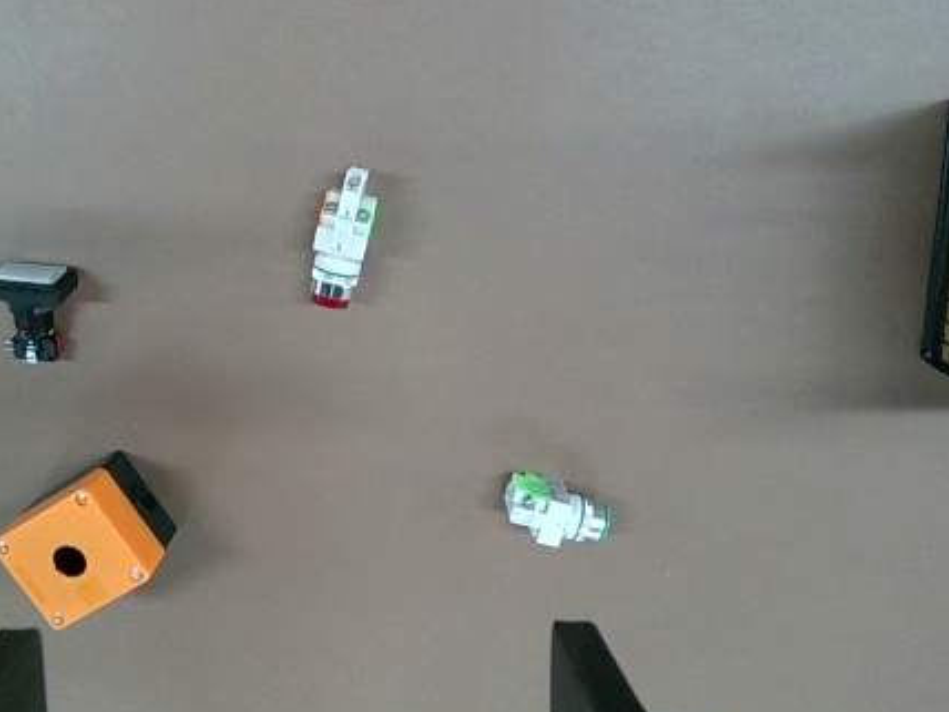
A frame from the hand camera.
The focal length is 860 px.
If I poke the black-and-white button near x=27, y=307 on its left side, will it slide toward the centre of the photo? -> yes
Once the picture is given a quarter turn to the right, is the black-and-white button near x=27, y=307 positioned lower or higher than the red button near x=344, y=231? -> higher
